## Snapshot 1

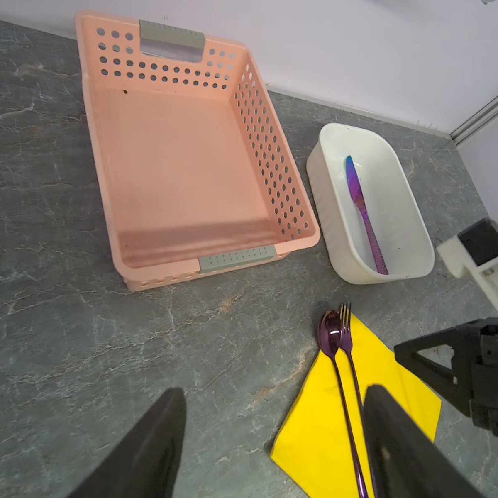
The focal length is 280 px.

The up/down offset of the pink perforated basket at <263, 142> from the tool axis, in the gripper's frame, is 3 centimetres up.
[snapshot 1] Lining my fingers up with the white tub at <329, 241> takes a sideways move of 9 centimetres to the right.
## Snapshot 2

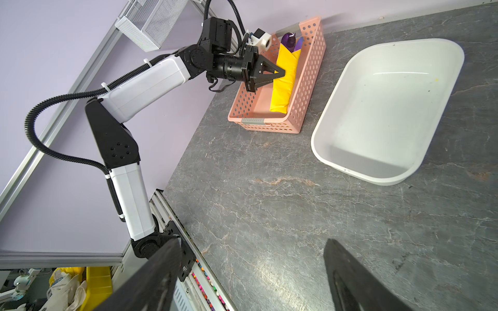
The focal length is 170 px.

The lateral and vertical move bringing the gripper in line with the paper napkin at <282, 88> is 9 centimetres to the right and 2 centimetres up.
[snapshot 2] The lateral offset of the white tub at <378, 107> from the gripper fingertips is 26 centimetres to the right.
